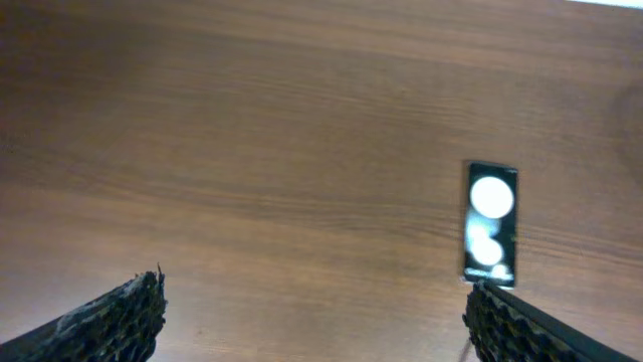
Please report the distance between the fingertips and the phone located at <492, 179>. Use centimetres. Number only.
43.5

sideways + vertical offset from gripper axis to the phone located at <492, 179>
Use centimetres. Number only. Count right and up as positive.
23.9, -12.6

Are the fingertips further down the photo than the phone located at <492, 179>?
yes

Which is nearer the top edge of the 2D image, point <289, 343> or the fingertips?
the fingertips

